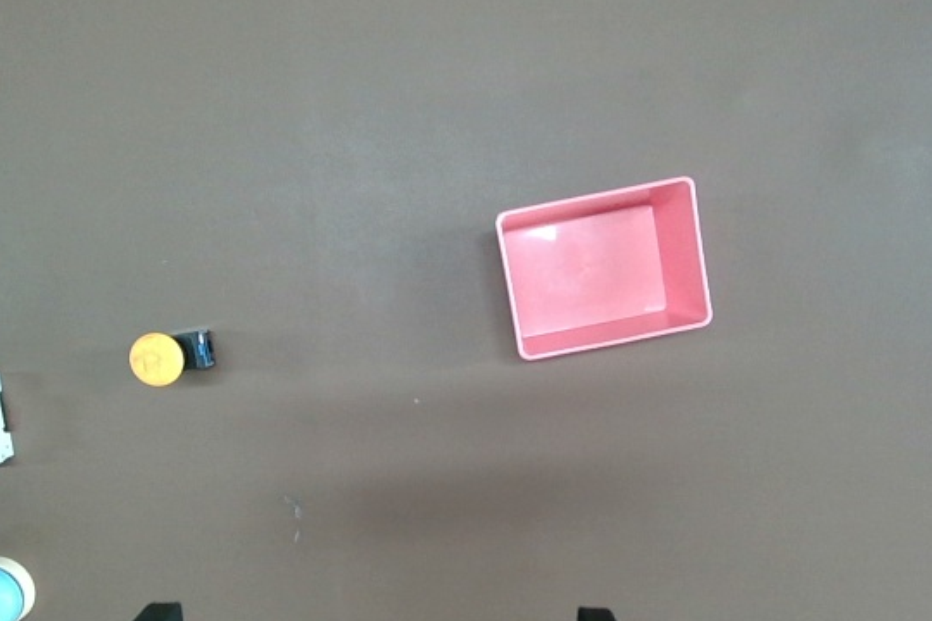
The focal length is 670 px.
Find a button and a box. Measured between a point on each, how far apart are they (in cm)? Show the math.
Button: pixel (164, 356), depth ≈ 48.1 cm
Box: pixel (606, 268), depth ≈ 54.5 cm
Difference across the image ≈ 34.4 cm
Depth difference = 54.5 - 48.1 = 6.4 cm
Total distance = sqrt(difference across the image^2 + depth difference^2) = sqrt(34.4^2 + 6.4^2) = 35.0 cm
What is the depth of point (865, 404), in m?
0.566
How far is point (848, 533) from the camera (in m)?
0.583
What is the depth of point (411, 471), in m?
0.573
